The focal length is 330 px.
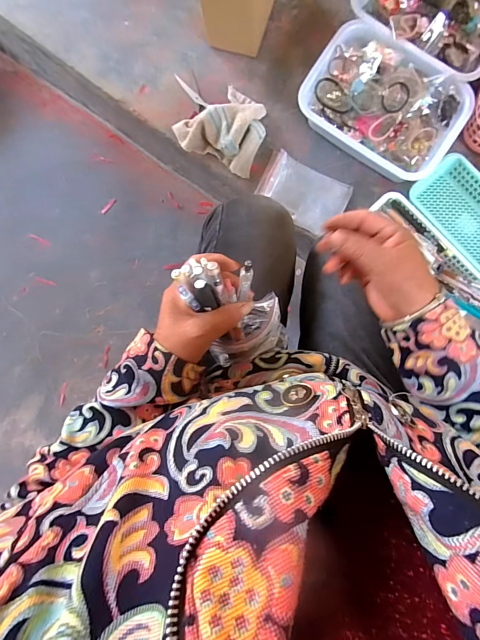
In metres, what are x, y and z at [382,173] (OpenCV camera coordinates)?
(0.290, -0.293, 0.667)

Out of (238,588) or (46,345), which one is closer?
(238,588)

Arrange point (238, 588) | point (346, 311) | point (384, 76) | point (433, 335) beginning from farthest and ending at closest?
point (384, 76)
point (346, 311)
point (433, 335)
point (238, 588)

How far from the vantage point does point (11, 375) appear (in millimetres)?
859

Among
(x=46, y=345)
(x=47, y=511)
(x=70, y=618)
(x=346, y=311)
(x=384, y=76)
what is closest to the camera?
(x=70, y=618)

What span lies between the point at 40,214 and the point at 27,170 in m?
0.133

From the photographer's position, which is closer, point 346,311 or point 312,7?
point 346,311

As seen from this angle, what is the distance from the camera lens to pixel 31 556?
0.174 meters

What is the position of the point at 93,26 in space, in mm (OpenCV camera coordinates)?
(-305, -617, 747)

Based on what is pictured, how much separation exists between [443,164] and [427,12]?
0.260m

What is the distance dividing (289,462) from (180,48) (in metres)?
0.869

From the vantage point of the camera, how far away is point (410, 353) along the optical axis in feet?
1.030

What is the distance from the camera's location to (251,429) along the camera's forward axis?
0.222 metres

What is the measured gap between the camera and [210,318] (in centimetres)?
30.3

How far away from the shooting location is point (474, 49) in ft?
2.013

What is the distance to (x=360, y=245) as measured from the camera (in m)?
0.300

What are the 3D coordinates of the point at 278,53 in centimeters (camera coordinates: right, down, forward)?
(8.4, -55.1, 71.2)

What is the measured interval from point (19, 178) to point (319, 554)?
109.5 centimetres

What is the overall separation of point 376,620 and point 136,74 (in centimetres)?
92.3

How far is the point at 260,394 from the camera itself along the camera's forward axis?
0.815 feet

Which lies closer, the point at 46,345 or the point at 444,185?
the point at 444,185

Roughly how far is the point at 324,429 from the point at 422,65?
74.8 cm

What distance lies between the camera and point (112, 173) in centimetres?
89.9
